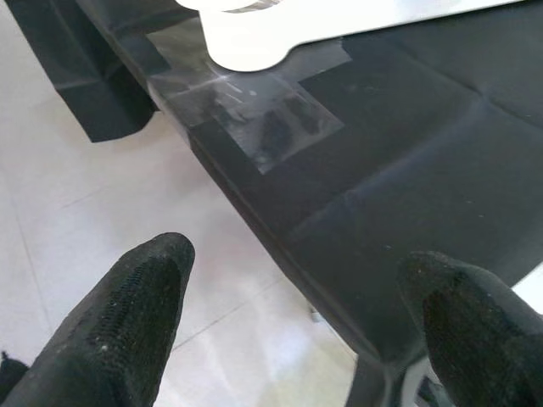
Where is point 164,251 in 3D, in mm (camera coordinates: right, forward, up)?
(-27, 85, -12)

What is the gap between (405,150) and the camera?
0.232 meters

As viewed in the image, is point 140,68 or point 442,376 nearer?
point 442,376

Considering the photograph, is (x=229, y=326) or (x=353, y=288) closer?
(x=353, y=288)

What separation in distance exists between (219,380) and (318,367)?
0.739 ft

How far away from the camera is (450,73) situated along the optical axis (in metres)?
0.273

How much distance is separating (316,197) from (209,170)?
0.267 ft

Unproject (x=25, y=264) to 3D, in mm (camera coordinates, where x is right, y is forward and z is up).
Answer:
(-653, 914, -166)

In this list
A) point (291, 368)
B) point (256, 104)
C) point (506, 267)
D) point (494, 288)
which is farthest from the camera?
point (291, 368)

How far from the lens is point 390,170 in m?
0.224

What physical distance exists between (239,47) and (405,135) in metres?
0.147

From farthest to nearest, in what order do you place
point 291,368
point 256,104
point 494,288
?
1. point 291,368
2. point 256,104
3. point 494,288

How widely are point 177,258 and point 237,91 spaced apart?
21.7 centimetres

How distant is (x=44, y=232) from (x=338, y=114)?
0.993 metres

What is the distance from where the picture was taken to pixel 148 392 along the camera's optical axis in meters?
0.070

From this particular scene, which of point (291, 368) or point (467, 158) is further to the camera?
point (291, 368)

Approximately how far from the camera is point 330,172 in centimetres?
22.8

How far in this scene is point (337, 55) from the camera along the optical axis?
0.294 meters

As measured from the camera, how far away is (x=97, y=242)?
93.5 cm

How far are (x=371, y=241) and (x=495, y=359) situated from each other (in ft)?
0.442

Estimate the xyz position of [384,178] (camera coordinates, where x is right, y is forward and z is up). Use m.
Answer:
(0.072, 0.221, 0.015)

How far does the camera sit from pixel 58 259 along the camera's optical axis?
91.8 centimetres

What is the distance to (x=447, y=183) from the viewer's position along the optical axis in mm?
215
